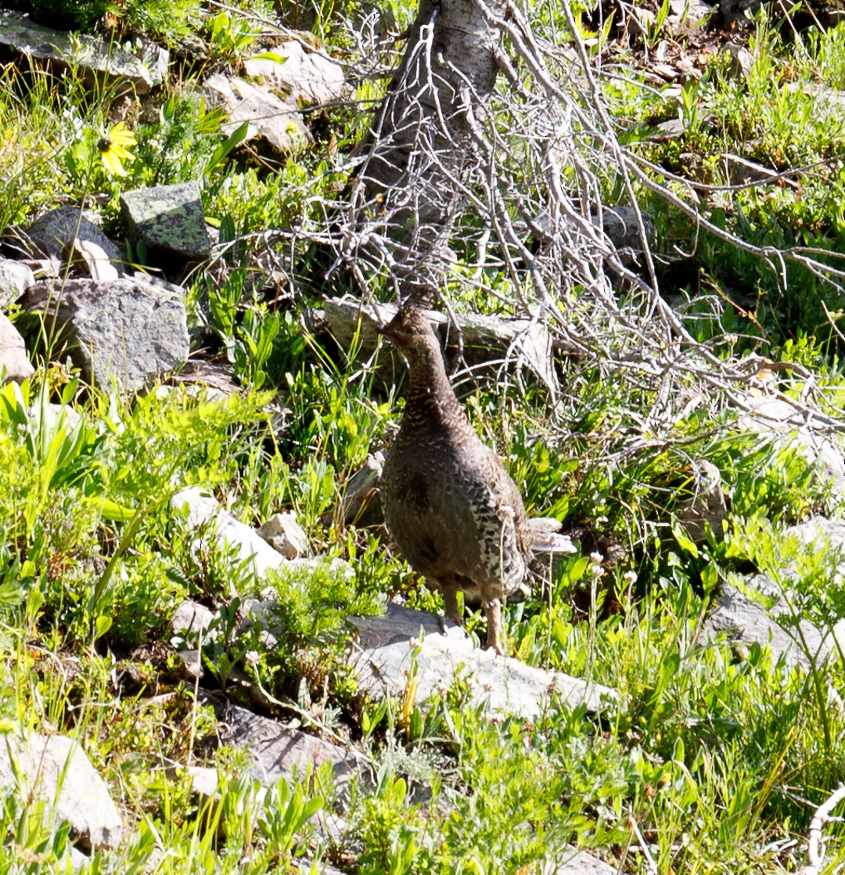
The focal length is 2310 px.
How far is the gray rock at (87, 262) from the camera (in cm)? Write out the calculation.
Endpoints: (61, 258), (118, 271)
Physical size ≈ 31.1 cm
Size in the image = √((118 − 61)² + (271 − 258)²) = 58 px
Distance = focal length × physical size / size in the image = 2310 × 31.1 / 58 = 1238.6 cm
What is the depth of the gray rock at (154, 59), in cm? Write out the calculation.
Endpoints: (136, 37), (161, 83)
Physical size ≈ 33.5 cm
Size in the image = √((161 − 136)² + (83 − 37)²) = 52 px
Distance = focal length × physical size / size in the image = 2310 × 33.5 / 52 = 1488.2 cm
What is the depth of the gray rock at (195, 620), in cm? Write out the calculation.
Endpoints: (172, 616), (214, 616)
Physical size ≈ 16.3 cm
Size in the image = 214 − 172 = 42 px
Distance = focal length × physical size / size in the image = 2310 × 16.3 / 42 = 896.5 cm
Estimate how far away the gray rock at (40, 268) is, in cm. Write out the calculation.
Endpoints: (21, 262), (59, 260)
Physical size ≈ 20.2 cm
Size in the image = √((59 − 21)² + (262 − 260)²) = 38 px
Distance = focal length × physical size / size in the image = 2310 × 20.2 / 38 = 1227.9 cm
